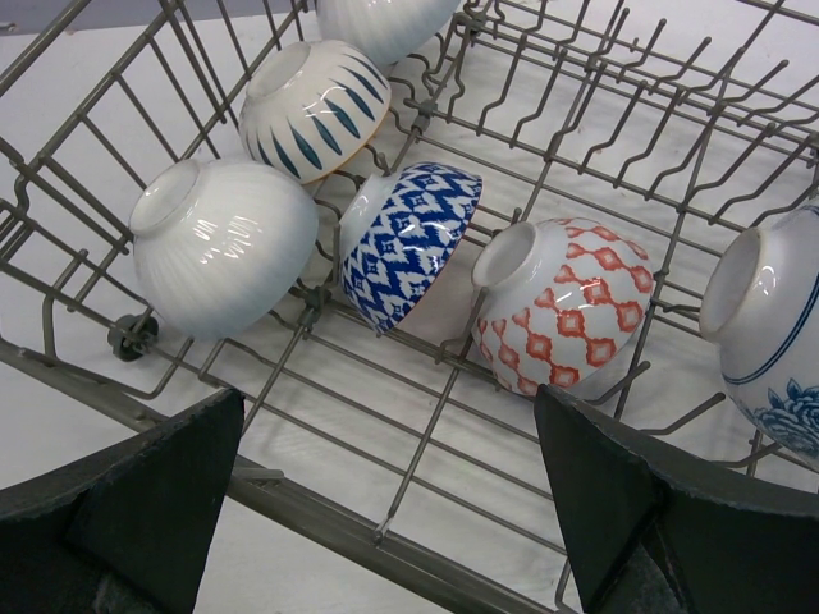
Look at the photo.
Question: Sideways distance, fingertips to the ribbed white bowl at (388, 28)?
Answer: left: 10 mm

Question: What lateral offset separates the plain white bowl at (225, 230) from the gripper's fingertips?
Answer: left: 90 mm

Question: Given the gripper's current pointing direction, how far ahead of the fingertips is the ribbed white bowl at (388, 28)?
Answer: about 291 mm

Question: How far forward must the end effector still travel before its fingertips draw level with the plain white bowl at (225, 230)?
Answer: about 122 mm

